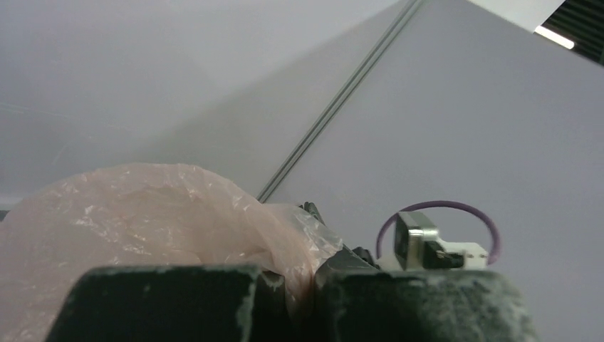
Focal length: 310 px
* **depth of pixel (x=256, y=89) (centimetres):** 80.2
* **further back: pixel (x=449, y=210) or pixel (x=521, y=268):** pixel (x=449, y=210)
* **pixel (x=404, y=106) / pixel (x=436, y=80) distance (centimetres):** 10.3
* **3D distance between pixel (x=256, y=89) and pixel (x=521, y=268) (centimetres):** 74.0
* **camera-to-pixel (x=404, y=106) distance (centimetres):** 85.0
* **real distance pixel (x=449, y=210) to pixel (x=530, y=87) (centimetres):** 32.4
